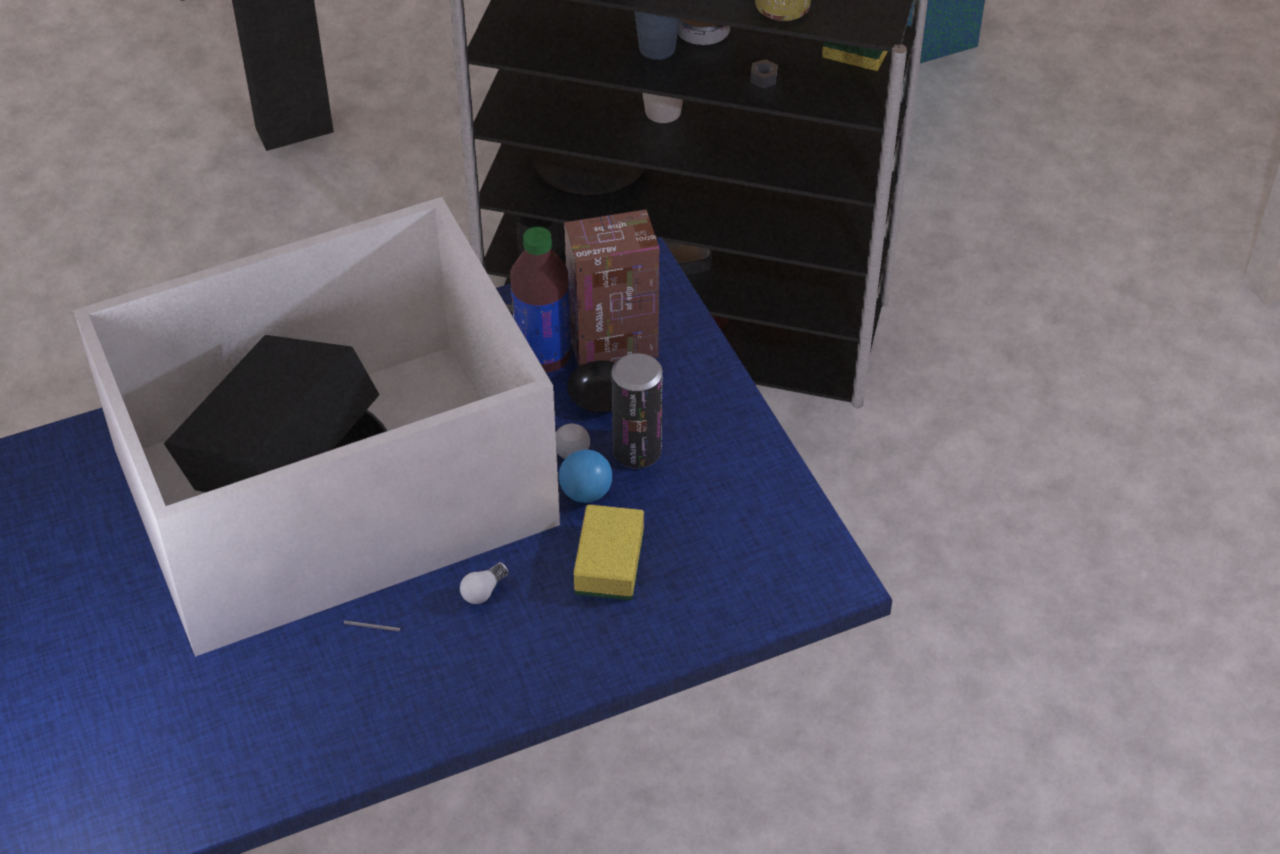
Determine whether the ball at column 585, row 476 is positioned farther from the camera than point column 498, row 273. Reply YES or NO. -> NO
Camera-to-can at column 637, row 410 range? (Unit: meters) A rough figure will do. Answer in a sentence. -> It's 2.2 metres away.
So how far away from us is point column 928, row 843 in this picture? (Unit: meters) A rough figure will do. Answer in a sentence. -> The depth is 3.0 metres.
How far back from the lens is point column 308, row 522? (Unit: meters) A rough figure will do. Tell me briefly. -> Roughly 2.0 metres.
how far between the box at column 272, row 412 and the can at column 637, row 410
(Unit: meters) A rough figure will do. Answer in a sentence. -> It's about 0.4 metres.
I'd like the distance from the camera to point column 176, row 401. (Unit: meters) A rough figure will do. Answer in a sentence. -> I'd say 2.2 metres.
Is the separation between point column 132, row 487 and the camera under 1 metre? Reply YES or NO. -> NO
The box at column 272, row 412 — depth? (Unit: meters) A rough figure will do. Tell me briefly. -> 2.1 metres.
